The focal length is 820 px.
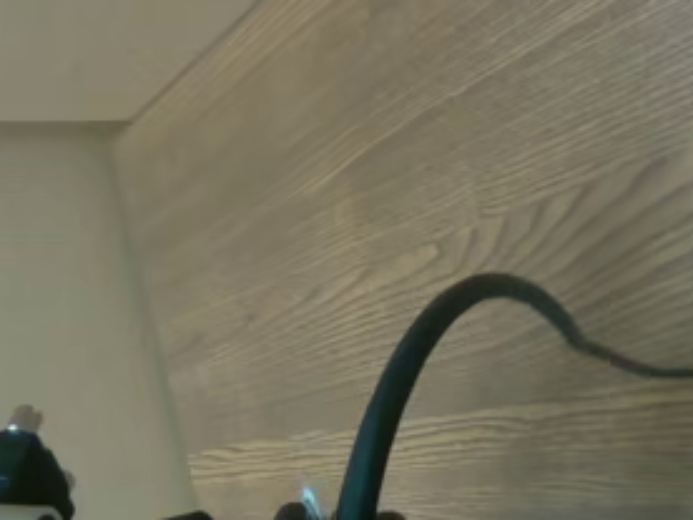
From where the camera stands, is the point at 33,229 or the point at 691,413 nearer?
the point at 691,413

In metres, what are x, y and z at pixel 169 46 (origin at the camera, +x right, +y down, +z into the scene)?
(-0.165, -0.200, 0.764)

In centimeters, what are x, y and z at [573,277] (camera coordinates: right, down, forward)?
(14.0, 1.1, 49.8)

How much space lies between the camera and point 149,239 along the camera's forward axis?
926mm

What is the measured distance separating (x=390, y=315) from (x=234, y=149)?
0.245 meters

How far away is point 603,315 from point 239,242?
0.395m

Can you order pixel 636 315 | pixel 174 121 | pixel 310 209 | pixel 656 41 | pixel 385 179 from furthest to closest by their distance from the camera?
pixel 174 121
pixel 310 209
pixel 385 179
pixel 636 315
pixel 656 41

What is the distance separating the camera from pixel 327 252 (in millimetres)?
680

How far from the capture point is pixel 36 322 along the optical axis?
3.031 feet

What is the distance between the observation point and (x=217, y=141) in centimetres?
79.1

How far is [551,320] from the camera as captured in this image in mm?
515

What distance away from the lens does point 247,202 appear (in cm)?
76.5

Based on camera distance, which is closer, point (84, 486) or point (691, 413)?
point (691, 413)

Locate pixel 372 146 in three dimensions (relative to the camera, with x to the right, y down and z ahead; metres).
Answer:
(0.021, -0.086, 0.623)

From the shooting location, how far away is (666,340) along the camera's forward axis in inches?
17.93

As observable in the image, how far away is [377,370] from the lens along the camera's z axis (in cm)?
64.9

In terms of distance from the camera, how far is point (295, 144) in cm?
69.5

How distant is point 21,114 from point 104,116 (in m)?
0.091

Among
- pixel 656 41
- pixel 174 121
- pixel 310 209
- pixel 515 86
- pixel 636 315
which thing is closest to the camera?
pixel 656 41

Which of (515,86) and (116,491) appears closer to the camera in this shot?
(515,86)

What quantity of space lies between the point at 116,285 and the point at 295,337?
0.344 m

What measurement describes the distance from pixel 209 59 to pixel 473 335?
395mm

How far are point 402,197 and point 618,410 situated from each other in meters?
0.217
